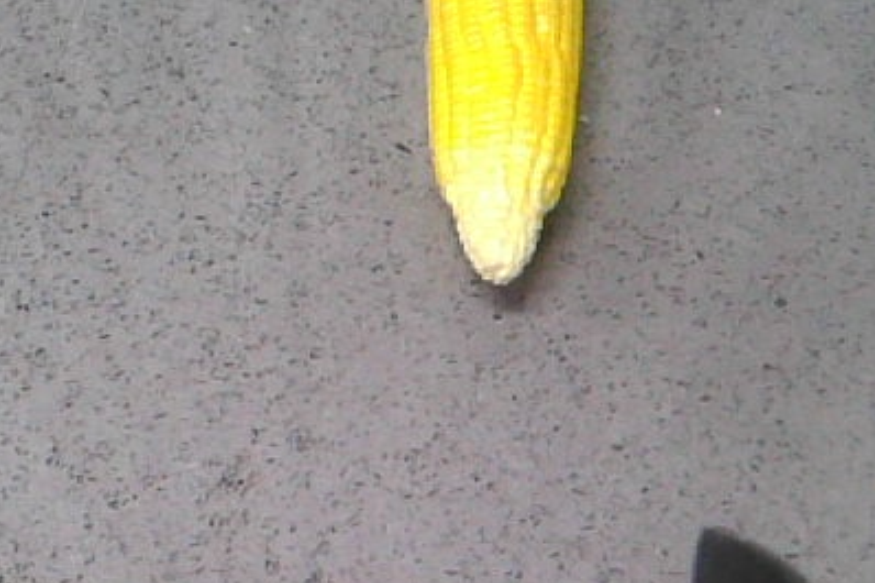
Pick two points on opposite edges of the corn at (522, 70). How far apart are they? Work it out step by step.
Real size: about 4.5 cm
Endpoints: (429, 70), (579, 70)
Size in the image = 579 - 429 = 150 px
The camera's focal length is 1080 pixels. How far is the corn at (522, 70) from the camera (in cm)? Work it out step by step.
Depth = focal length * real size / size in the image = 1080 * 4.5 / 150 = 32.4 cm
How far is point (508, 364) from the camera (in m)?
0.310
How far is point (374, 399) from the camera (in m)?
0.304
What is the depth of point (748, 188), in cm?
34.7
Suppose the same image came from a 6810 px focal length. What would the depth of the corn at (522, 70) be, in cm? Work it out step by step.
Depth = focal length * real size / size in the image = 6810 * 4.5 / 150 = 204.3 cm
